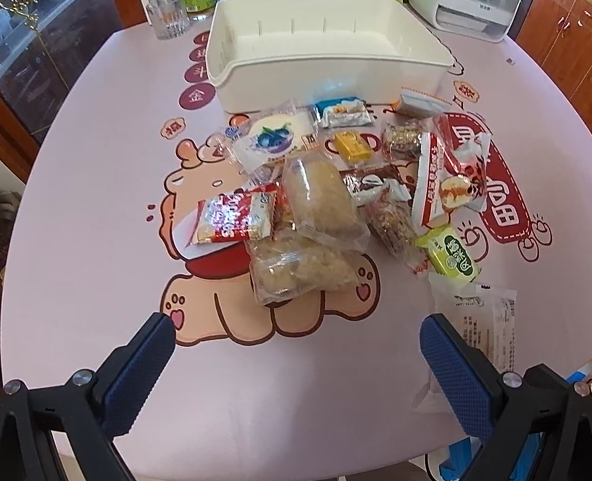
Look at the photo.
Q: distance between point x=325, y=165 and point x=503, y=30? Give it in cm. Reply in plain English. They're about 70.3 cm apart.
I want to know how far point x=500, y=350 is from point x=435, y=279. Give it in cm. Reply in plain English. Just about 9.0 cm.
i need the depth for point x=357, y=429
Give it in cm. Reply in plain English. Estimated at 21.2 cm.
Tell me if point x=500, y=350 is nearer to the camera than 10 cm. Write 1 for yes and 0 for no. 0
